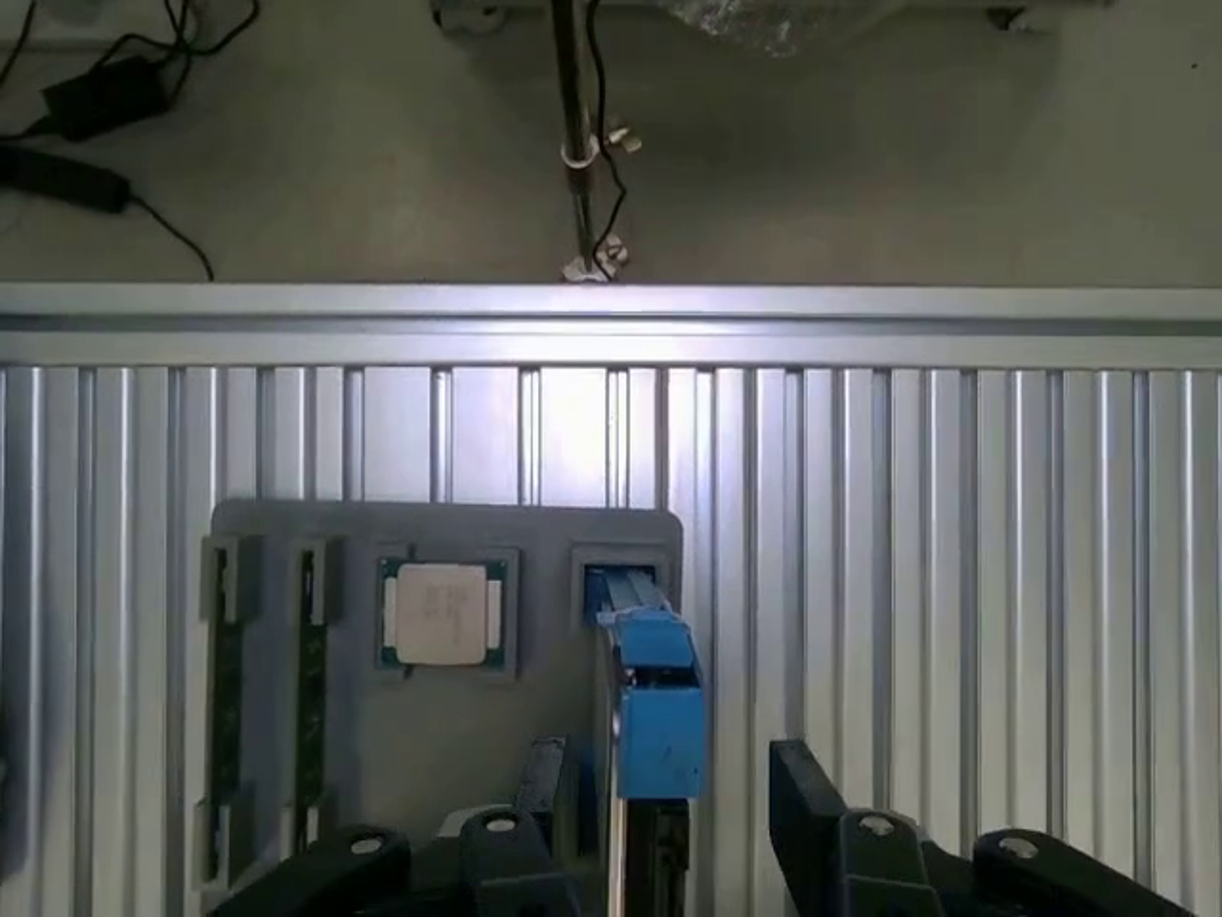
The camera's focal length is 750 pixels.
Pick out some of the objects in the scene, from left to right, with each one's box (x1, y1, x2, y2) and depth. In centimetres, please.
- black power adapter: [42, 55, 170, 141]; 113.8 cm
- gray plastic tray: [197, 501, 682, 890]; 31.4 cm
- blue plastic connector: [586, 567, 706, 799]; 17.8 cm

